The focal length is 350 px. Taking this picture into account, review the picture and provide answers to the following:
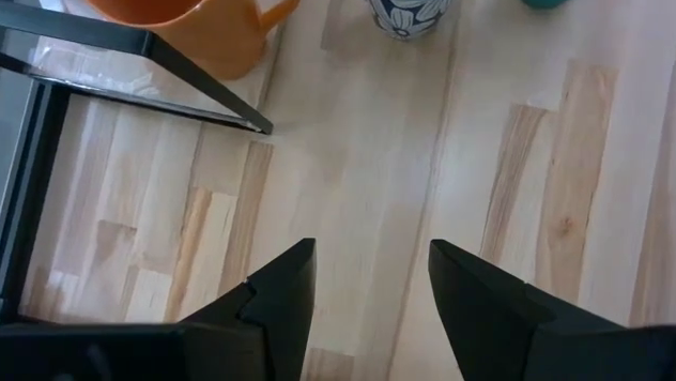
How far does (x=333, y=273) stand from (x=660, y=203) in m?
0.29

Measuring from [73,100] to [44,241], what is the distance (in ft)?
0.45

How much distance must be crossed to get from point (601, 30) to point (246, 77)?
31.0 centimetres

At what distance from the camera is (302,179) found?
314 millimetres

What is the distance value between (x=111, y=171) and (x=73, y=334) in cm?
34.9

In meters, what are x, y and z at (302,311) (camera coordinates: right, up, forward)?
(-0.009, -0.030, 0.085)

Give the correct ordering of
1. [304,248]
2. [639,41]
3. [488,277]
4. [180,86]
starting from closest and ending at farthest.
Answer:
1. [488,277]
2. [304,248]
3. [180,86]
4. [639,41]

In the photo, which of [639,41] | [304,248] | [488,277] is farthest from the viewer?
[639,41]

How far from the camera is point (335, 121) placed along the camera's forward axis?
0.31 meters

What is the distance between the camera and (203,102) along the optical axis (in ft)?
0.90

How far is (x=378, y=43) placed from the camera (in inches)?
12.38

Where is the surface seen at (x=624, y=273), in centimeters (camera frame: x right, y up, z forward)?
(24.3, -7.0, 28.8)

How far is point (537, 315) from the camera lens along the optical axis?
6.0 centimetres

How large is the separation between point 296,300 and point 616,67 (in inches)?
14.14

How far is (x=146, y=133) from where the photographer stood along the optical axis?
32.7 cm

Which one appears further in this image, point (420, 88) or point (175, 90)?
point (420, 88)

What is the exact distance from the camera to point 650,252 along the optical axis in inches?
11.30

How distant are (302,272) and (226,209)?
0.831 ft

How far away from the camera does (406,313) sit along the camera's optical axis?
0.986ft

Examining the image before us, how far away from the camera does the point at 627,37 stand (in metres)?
0.30

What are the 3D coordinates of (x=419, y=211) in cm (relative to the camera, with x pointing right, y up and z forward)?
(7.2, -1.8, 30.4)

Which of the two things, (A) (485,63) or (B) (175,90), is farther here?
(A) (485,63)

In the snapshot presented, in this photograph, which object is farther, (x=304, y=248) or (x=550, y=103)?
(x=550, y=103)
